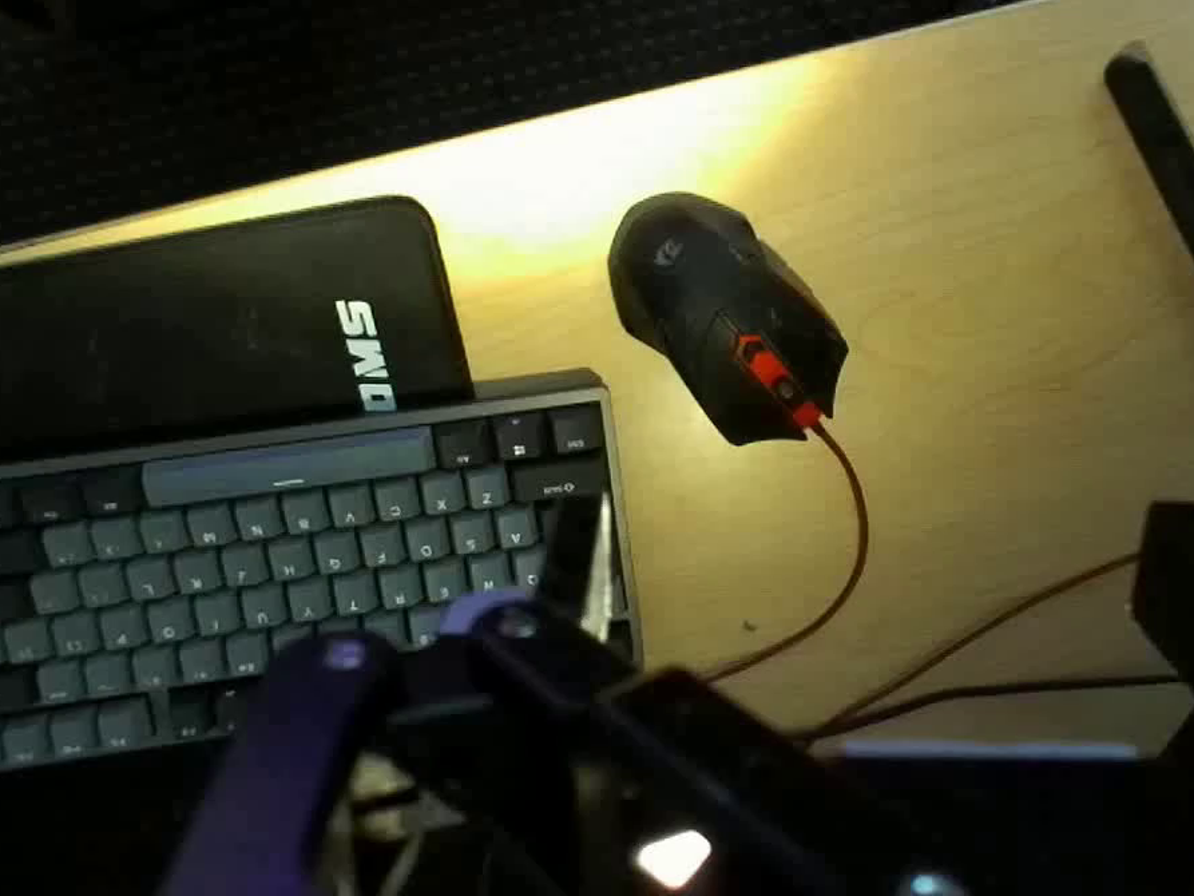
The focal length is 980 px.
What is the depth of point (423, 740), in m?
0.110
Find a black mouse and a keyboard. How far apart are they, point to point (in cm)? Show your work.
Black mouse: at (717, 305), depth ≈ 39.5 cm
Keyboard: at (82, 593), depth ≈ 39.5 cm
Difference across the image ≈ 28.1 cm
Depth difference = 39.5 - 39.5 = 0.0 cm
Distance = √(difference across the image² + depth difference²) = √(28.1² + 0.0²) = 28.1 cm
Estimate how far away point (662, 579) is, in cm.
46.7
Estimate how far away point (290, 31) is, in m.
1.089
